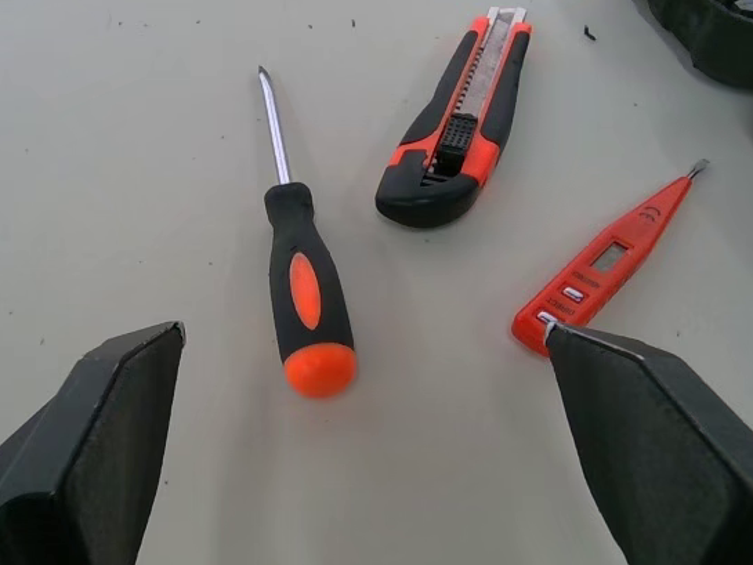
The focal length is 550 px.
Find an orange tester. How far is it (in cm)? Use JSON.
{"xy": [574, 297], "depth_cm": 17.1}
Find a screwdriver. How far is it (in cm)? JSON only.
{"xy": [312, 326], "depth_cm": 16.4}
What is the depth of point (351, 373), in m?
0.164
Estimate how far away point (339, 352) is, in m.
0.161
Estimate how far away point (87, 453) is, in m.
0.062
